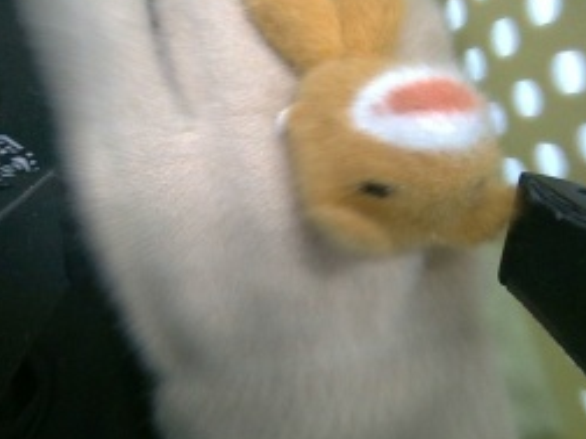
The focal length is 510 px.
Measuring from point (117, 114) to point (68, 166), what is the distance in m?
0.017

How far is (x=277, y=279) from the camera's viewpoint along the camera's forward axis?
3.86 inches

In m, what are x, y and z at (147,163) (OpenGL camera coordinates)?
(-0.031, 0.012, -0.104)

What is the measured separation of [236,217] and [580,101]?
0.227 ft

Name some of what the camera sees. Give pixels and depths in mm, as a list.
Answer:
- plush toy [273,217]: 98 mm

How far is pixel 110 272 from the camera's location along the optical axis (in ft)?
0.348

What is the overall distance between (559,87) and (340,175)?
5.0cm

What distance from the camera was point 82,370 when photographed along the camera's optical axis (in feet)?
0.344

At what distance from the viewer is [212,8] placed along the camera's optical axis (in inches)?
4.39

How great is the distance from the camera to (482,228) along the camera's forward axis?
9.3 centimetres

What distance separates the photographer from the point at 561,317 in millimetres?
83

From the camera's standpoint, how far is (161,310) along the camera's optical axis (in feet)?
0.333

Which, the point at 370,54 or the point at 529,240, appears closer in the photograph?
the point at 529,240

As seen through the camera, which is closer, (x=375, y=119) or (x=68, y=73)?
(x=375, y=119)

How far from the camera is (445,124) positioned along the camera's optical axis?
93 millimetres

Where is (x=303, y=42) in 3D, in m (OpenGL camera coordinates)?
(0.002, 0.038, -0.107)

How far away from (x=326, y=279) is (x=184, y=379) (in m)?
0.035
